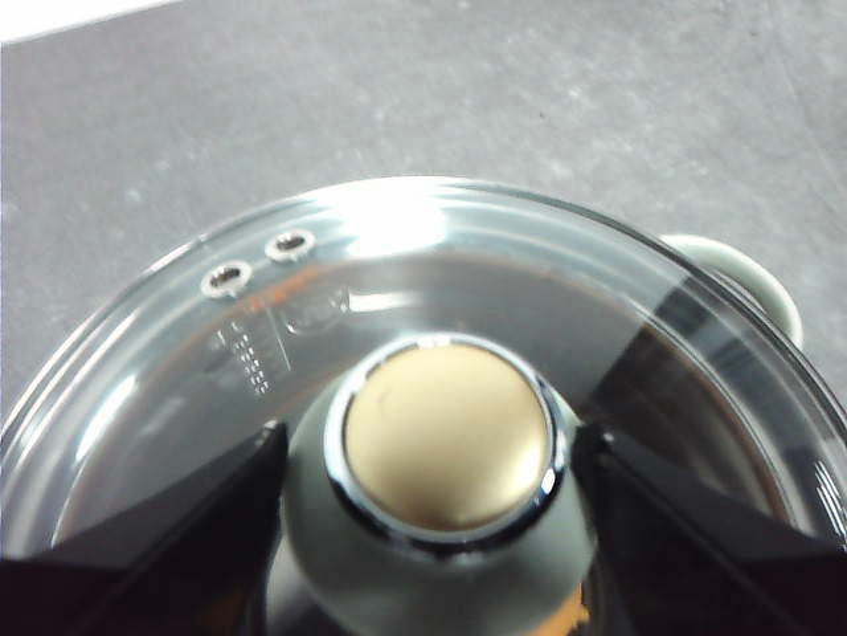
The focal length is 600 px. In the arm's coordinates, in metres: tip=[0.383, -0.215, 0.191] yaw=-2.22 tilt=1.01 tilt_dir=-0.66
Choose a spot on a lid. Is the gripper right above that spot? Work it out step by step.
Lid: at (245, 321)
Spot straight below the gripper: (433, 440)
Error right in the image ≈ -0.063 m
Error up in the image ≈ 0.063 m
Image right, in the arm's axes = (cos(yaw), sin(yaw)) = (cos(-2.22), sin(-2.22)) = (-0.605, -0.797)
Image up, in the arm's axes = (-sin(yaw), cos(yaw)) = (0.797, -0.605)
Move = error right × image right + error up × image up = -0.063 × (-0.605, -0.797) + 0.063 × (0.797, -0.605) = (0.088, 0.012) m
Target = tip + move = (0.383, -0.215) + (0.088, 0.012) = (0.471, -0.203) m
Distance to move = √(0.088² + 0.012²) = 0.089 m
Lined up (within 0.02 m)? 0.089 ≥ 0.02, so no
